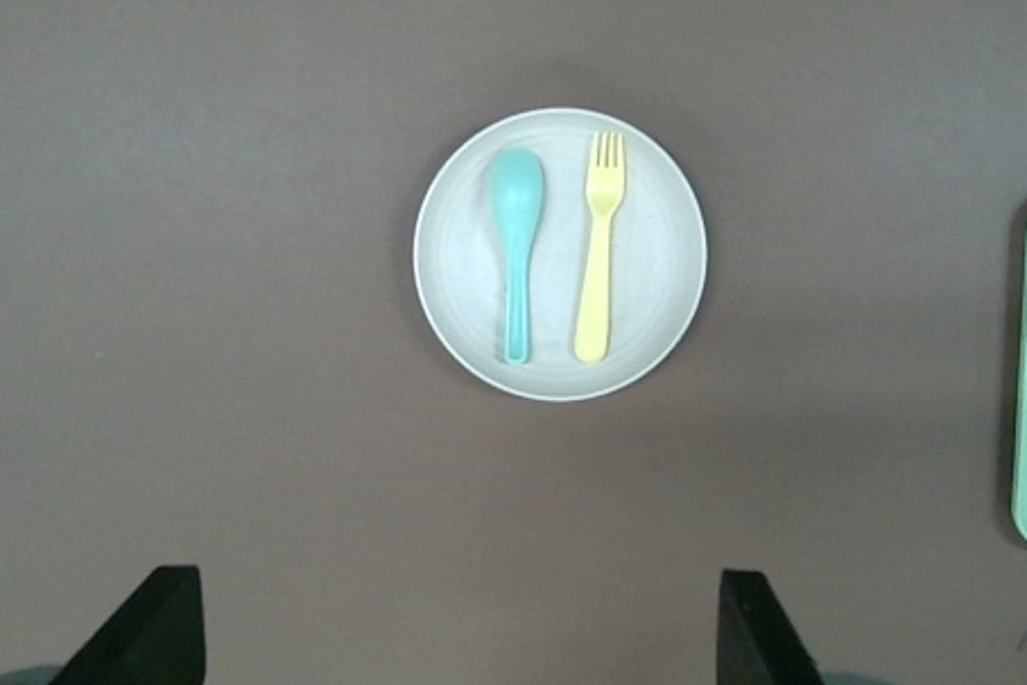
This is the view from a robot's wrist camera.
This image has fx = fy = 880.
Width-wise, the plate comes in at 0.201 meters.
The estimated depth of the plate from the camera is 0.611 meters.
